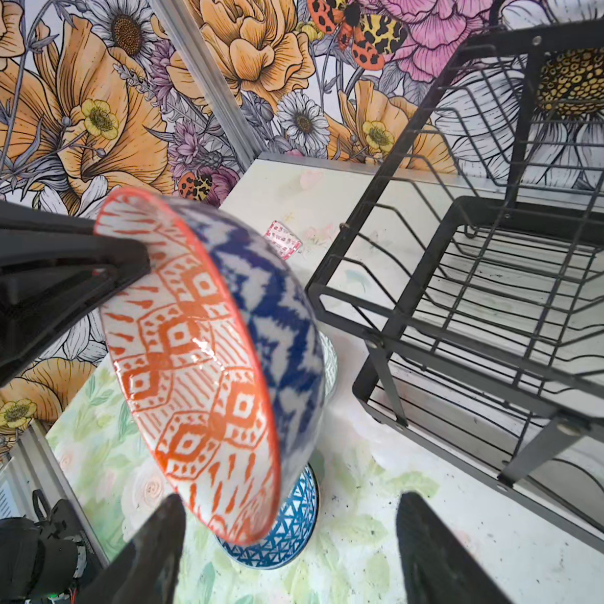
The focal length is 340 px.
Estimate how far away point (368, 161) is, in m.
0.66
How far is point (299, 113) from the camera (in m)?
0.67
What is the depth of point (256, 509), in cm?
11.6
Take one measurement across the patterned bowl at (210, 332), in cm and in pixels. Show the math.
Actual span ≈ 8.9 cm
Opposite edges: (165, 198), (275, 520)
Apparent span = √((275 − 165)² + (520 − 198)²) = 340 px
